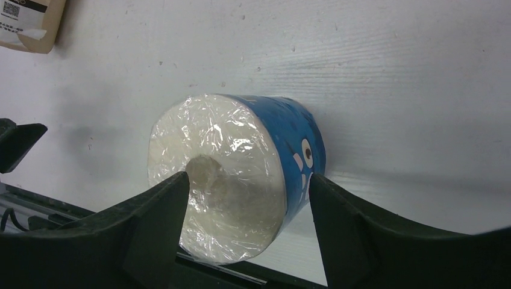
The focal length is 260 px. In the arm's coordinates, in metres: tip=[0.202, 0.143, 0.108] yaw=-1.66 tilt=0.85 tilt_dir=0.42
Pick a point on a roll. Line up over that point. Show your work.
Roll: pixel (241, 141)
Spot straight below the gripper: (248, 176)
Error right in the picture ≈ -0.003 m
Error up in the picture ≈ 0.021 m
Picture right, in the arm's axes = (cos(yaw), sin(yaw)) = (cos(-1.66), sin(-1.66)) = (-0.089, -0.996)
Picture up, in the arm's axes = (-sin(yaw), cos(yaw)) = (0.996, -0.089)
Move = error right × picture right + error up × picture up = -0.003 × (-0.089, -0.996) + 0.021 × (0.996, -0.089) = (0.021, 0.001) m
Goal = tip + move = (0.202, 0.143) + (0.021, 0.001) = (0.223, 0.144) m
Distance to move = √(0.021² + 0.001²) = 0.021 m
Lined up already (within 0.02 m)? 0.021 ≥ 0.02, so no
